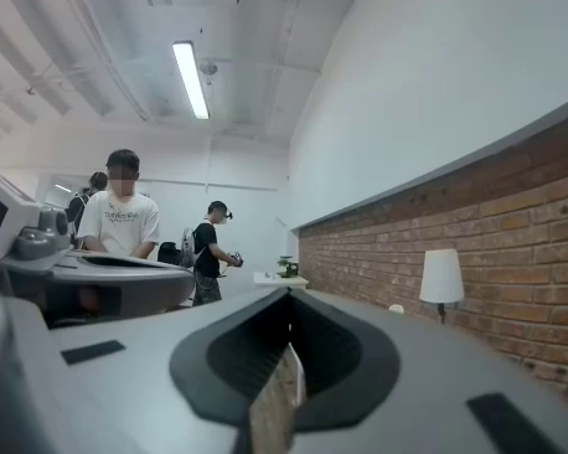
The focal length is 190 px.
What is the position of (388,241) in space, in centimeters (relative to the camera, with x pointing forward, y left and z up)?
(100.8, -60.9, -9.6)

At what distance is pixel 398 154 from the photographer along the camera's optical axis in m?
0.726

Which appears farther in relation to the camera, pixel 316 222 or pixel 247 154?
pixel 247 154

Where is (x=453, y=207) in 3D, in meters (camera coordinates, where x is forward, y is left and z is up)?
(0.594, -0.686, 0.057)

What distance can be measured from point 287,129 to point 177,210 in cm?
228.5

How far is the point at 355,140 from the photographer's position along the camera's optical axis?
1093 millimetres

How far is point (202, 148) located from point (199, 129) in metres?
0.398

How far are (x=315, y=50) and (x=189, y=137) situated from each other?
8.538ft

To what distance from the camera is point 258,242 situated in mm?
3079

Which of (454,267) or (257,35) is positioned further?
(257,35)

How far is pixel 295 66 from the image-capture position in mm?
1627

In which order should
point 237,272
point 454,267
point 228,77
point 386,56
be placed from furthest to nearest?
point 237,272 → point 228,77 → point 386,56 → point 454,267

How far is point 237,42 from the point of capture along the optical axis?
133.0cm

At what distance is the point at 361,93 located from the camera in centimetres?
96.5

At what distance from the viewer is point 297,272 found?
2.526 meters

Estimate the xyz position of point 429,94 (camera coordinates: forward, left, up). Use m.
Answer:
(0.496, -0.570, 0.499)

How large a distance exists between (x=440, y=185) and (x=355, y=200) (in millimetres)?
534

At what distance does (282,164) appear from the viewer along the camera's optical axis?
326.4 centimetres

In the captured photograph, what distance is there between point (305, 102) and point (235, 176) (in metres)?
1.676

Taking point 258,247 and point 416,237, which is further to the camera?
point 258,247

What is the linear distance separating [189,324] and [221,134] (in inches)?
143.41

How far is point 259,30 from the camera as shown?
119.5 cm

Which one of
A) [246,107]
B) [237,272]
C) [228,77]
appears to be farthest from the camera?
[237,272]
